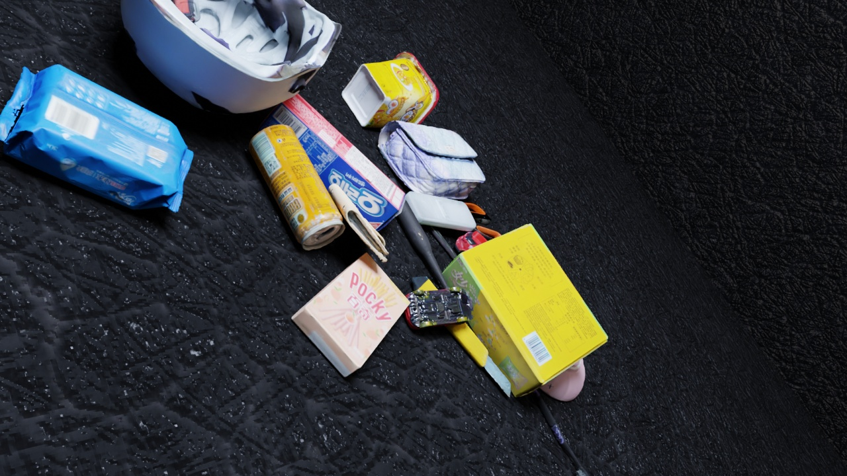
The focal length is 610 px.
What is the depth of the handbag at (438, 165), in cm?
103.1
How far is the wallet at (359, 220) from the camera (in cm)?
74.5
